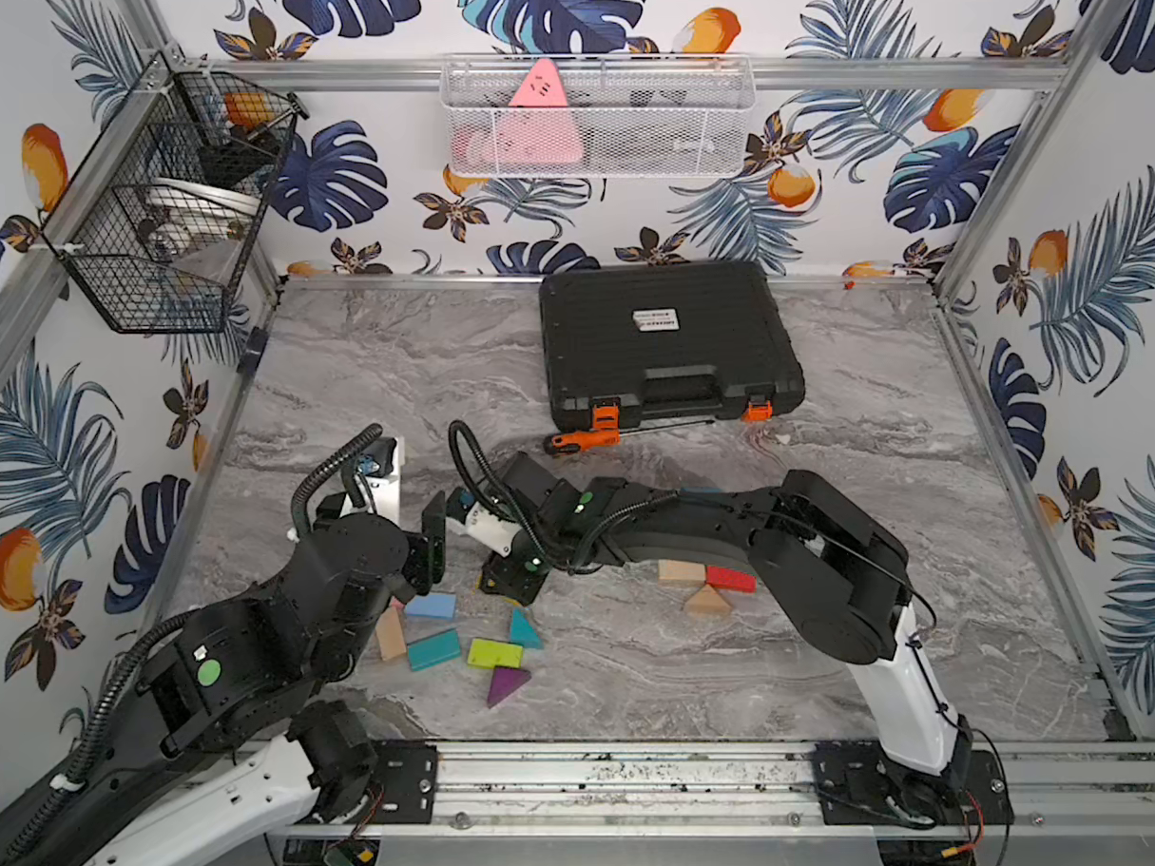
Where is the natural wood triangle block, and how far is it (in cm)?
(702, 603), 88.1 cm
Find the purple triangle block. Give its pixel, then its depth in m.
(505, 681), 0.816 m
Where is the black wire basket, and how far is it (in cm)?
(153, 232), 85.2 cm
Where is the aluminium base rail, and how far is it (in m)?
(484, 787), 0.771 m
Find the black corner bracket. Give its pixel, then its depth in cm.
(259, 336), 116.3 cm
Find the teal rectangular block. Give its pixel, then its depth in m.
(435, 649), 0.847 m
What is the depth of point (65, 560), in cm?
76.8
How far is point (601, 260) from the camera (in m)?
1.266
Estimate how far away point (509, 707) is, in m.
0.819
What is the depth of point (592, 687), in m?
0.831
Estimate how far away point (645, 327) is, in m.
1.077
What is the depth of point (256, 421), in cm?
107.6
